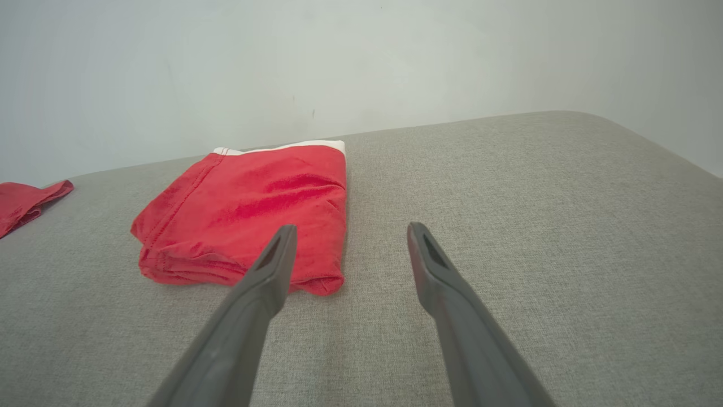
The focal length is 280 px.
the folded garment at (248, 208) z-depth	9 inches
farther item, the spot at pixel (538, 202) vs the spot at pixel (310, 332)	the spot at pixel (538, 202)
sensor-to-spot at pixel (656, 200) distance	9 inches
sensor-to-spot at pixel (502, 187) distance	10 inches
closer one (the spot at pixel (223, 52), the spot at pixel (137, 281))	the spot at pixel (137, 281)
